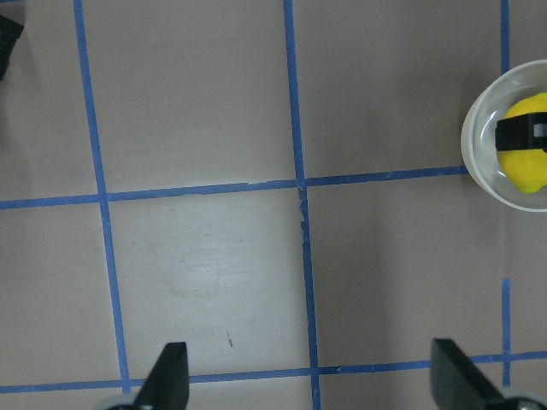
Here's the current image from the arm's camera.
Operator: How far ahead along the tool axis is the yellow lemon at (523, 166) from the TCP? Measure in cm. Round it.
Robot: Around 27 centimeters forward.
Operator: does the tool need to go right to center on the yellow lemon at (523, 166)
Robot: Yes
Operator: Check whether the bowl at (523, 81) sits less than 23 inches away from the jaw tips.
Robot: Yes
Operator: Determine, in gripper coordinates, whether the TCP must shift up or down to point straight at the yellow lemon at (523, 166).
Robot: Shift up.
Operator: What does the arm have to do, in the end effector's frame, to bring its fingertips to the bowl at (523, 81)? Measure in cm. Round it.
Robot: Move the gripper 25 centimeters right, 16 centimeters up and 28 centimeters forward.
